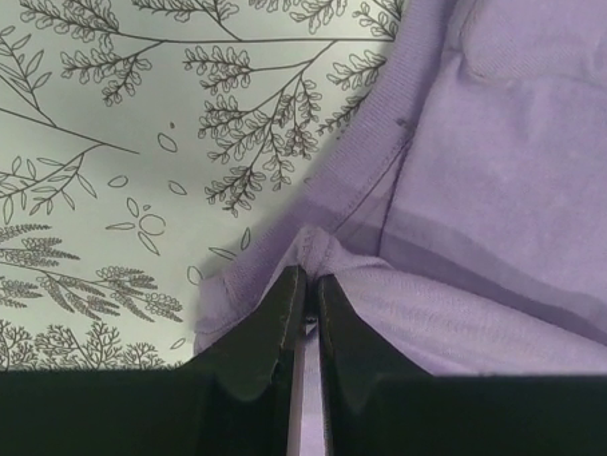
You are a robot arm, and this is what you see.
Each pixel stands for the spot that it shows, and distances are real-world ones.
A straight line from the spot at pixel (324, 195) to the spot at pixel (362, 26) would be 5.3 cm long.
In the depth comparison of the spot at pixel (510, 98) and the spot at pixel (95, 298), the closer one is the spot at pixel (510, 98).
From the camera's viewpoint, the farther of the spot at pixel (258, 71) and the spot at pixel (357, 359) is the spot at pixel (258, 71).
The spot at pixel (95, 298) lies at a distance from the spot at pixel (258, 71) of about 9.9 cm.
Checking the spot at pixel (362, 26) against the spot at pixel (324, 195), the farther from the camera turns out to be the spot at pixel (324, 195).
From the spot at pixel (357, 359) to the spot at pixel (421, 161) it is 9.5 cm.
The depth of the spot at pixel (421, 161) is 16.4 cm.
